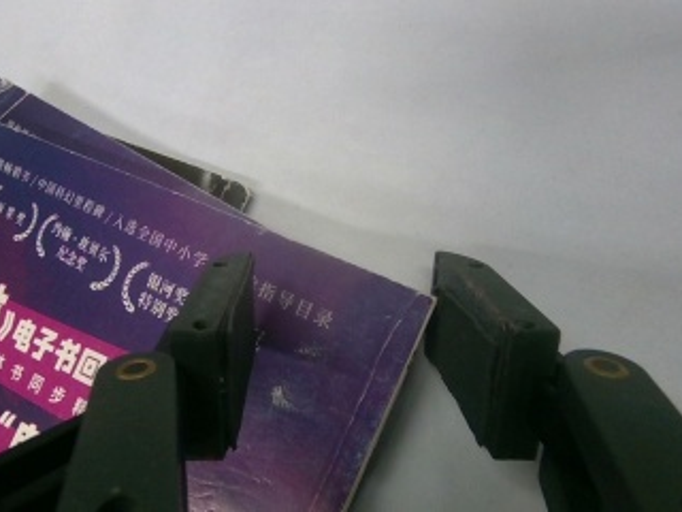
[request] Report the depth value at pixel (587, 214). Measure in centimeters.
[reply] I'd say 11 cm.
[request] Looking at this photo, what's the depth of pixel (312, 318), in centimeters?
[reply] I'd estimate 10 cm.
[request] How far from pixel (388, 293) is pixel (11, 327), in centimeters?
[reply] My estimate is 12 cm.
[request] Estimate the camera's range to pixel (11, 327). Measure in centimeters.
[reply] It's about 14 cm away.
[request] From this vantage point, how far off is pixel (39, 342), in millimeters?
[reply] The depth is 123 mm.
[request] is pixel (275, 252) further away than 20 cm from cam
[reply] no
